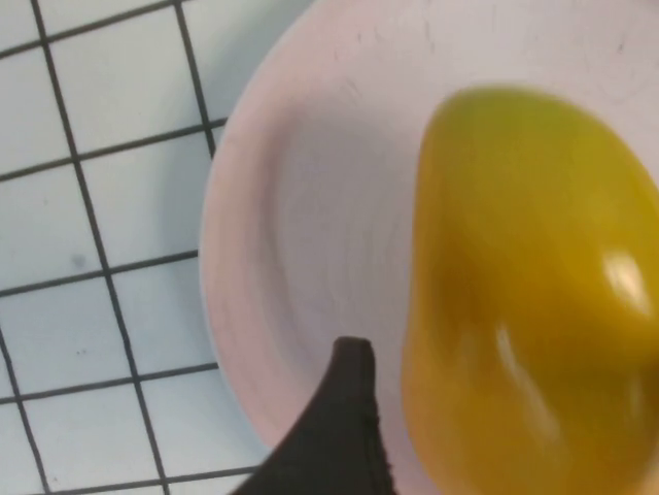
> What's the range from the camera to the spot at pixel x=166, y=54?
(A) 120 millimeters (B) 70 millimeters (C) 205 millimeters (D) 349 millimeters
C
> The spot at pixel x=41, y=61 — depth?
(A) 397 millimeters (B) 215 millimeters (C) 733 millimeters (D) 116 millimeters
B
> How far does the spot at pixel x=215, y=51 lie from the point of view of this shot?
(A) 201 millimeters (B) 126 millimeters
A
> Estimate depth: the spot at pixel x=82, y=173.
(A) 219 millimeters (B) 112 millimeters (C) 57 millimeters
A
> Tell me the distance between the camera and the spot at pixel x=143, y=215.
(A) 53 millimeters (B) 215 millimeters (C) 106 millimeters (D) 26 millimeters
B
> camera to the spot at pixel x=587, y=102 distance pls
(A) 178 millimeters (B) 96 millimeters (C) 52 millimeters (D) 28 millimeters
A
